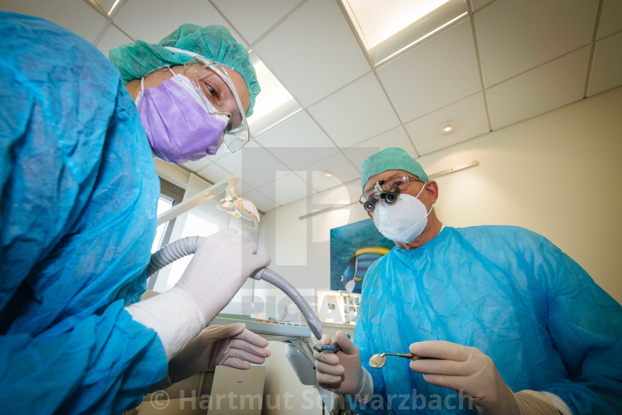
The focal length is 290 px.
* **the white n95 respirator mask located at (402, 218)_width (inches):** 5.1
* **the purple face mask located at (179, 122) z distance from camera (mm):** 429
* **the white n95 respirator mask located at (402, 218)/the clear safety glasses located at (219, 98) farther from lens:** white n95 respirator mask
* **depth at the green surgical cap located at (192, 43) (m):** 0.536
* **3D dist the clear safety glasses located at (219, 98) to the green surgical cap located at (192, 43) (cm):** 14.6
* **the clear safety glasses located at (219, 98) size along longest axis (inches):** 6.6
